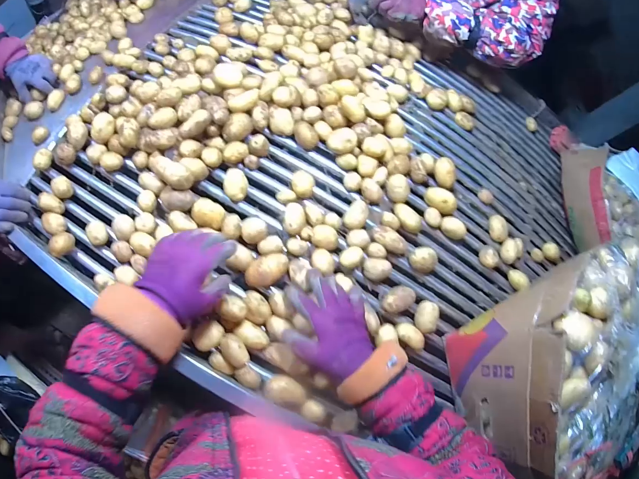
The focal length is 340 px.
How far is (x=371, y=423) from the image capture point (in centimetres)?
38.0

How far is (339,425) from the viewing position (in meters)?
0.46

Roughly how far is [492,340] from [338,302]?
24.6 cm

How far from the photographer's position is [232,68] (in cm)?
53.7

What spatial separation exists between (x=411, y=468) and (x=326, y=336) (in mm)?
209

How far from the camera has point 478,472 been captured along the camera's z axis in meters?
0.26

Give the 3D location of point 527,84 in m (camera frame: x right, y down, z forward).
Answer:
(0.734, -0.534, 0.914)

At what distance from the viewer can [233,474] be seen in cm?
23.7

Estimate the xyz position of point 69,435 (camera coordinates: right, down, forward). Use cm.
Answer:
(-22.5, 18.1, 20.7)

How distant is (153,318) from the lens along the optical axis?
29.8cm

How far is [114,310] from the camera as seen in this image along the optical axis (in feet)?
0.94

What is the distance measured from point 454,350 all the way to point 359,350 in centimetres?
22.5

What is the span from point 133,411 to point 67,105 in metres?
0.63

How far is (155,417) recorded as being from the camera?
2.675 feet

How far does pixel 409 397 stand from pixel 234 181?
0.41m

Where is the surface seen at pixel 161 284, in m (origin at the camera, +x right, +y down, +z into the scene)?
(-0.172, 0.049, 0.339)

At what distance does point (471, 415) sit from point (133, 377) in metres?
0.50

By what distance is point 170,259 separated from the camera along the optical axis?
1.174 feet
